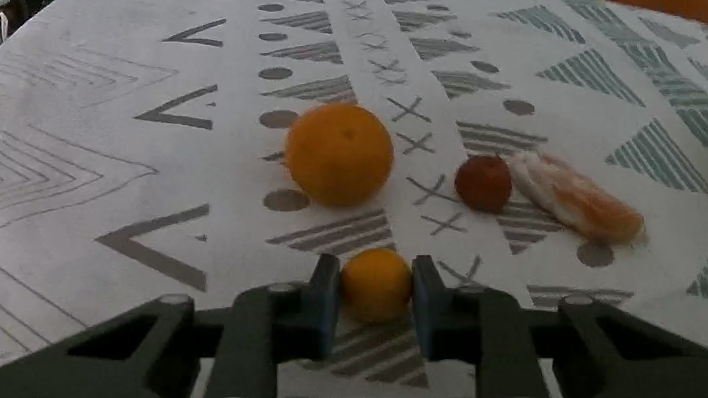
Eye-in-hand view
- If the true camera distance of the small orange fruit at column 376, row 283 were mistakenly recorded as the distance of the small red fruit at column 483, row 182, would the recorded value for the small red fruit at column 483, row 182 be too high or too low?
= too low
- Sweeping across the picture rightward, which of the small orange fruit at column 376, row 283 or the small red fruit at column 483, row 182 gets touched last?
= the small red fruit
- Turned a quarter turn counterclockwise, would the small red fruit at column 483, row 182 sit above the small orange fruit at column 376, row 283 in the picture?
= yes
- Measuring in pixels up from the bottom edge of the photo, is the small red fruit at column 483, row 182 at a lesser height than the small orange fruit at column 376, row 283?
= no
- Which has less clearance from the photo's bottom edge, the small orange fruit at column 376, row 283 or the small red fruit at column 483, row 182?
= the small orange fruit
